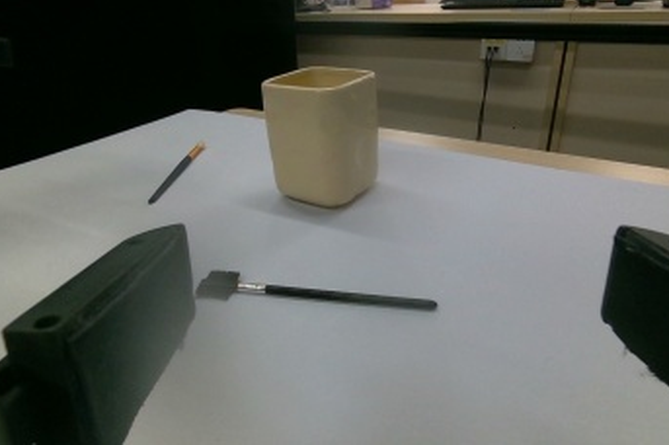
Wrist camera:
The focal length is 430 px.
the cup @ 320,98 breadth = 9.8 centimetres
